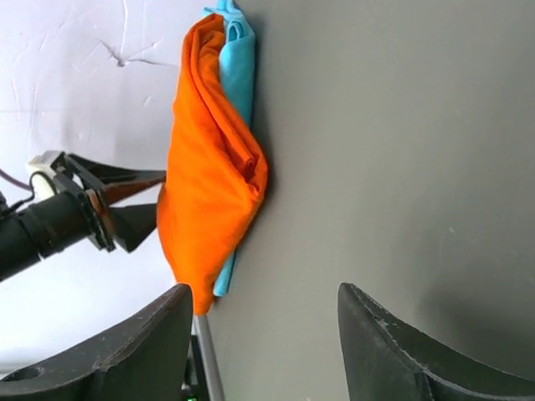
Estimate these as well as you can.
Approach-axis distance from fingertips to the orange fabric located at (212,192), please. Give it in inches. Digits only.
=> 6.0
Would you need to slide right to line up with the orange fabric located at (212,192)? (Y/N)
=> N
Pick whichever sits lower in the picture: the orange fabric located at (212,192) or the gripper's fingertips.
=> the gripper's fingertips
